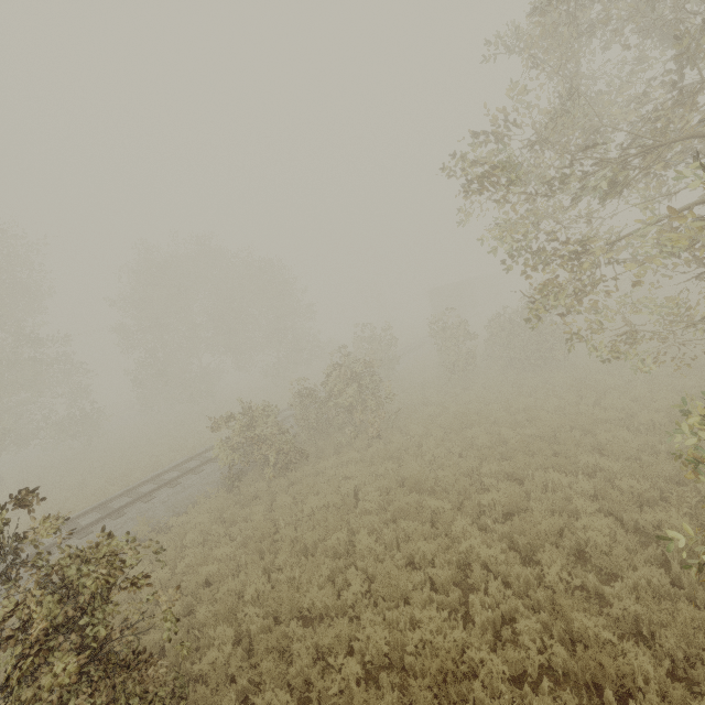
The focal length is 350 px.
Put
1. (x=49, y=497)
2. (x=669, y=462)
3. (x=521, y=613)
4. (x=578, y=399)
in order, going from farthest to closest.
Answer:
(x=49, y=497)
(x=578, y=399)
(x=669, y=462)
(x=521, y=613)

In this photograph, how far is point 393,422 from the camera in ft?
50.5

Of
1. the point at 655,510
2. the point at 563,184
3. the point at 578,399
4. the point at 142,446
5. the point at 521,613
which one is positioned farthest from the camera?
the point at 142,446

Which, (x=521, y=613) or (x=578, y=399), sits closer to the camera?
(x=521, y=613)

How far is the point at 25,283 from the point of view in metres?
24.0

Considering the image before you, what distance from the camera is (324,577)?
7.80m

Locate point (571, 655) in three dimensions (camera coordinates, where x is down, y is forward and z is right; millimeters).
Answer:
(4587, 5328, 3305)

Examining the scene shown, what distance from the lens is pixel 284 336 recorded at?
97.7 feet

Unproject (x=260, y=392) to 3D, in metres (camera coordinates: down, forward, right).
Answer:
(3.57, 31.27, -8.16)

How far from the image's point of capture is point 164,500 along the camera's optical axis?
1332cm

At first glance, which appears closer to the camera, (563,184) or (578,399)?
(563,184)

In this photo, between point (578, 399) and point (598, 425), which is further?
point (578, 399)

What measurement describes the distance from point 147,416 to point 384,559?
33.1m

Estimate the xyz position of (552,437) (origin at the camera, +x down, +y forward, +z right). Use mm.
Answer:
(2751, 11359, 6443)

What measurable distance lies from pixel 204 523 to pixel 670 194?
14323 millimetres

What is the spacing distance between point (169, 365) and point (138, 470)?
11470 millimetres

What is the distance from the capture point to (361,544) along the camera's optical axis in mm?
8602

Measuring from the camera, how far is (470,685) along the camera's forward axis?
201 inches

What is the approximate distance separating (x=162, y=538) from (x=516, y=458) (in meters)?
10.9

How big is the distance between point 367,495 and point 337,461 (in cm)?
279

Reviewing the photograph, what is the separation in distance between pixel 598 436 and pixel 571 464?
66.9 inches

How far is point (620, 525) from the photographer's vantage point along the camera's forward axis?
7312mm

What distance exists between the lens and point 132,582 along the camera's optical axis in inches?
175
